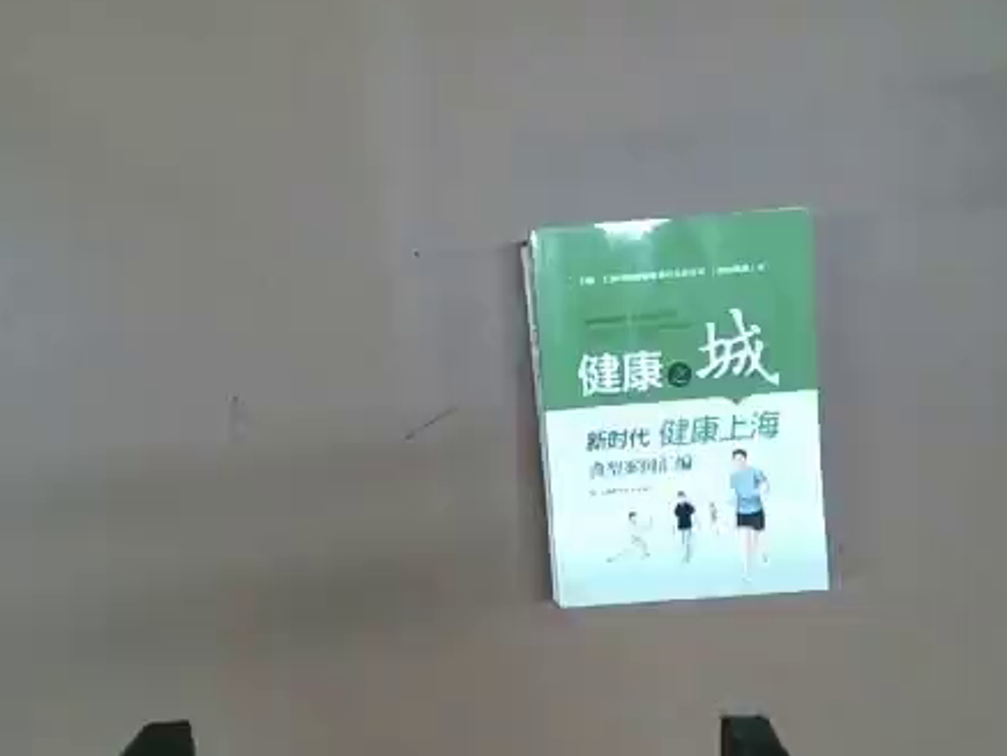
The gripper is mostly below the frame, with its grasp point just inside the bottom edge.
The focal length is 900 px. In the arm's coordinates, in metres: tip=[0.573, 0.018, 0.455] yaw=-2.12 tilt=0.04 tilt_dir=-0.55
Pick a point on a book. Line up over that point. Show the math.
Book: at (674, 326)
Spot straight below the gripper: (504, 443)
Offset right in the picture ≈ 0.107 m
Offset up in the picture ≈ 0.076 m
Picture right, in the arm's axes = (cos(yaw), sin(yaw)) = (cos(-2.12), sin(-2.12)) = (-0.522, -0.853)
Picture up, in the arm's axes = (-sin(yaw), cos(yaw)) = (0.853, -0.522)
Move = offset right × picture right + offset up × picture up = 0.107 × (-0.522, -0.853) + 0.076 × (0.853, -0.522) = (0.009, -0.131) m
New position = tip + move = (0.573, 0.018) + (0.009, -0.131) = (0.582, -0.113) m
Length of the move = √(0.009² + (-0.131)²) = 0.131 m
Lined up before the move (within 0.02 m)? 0.131 ≥ 0.02, so no
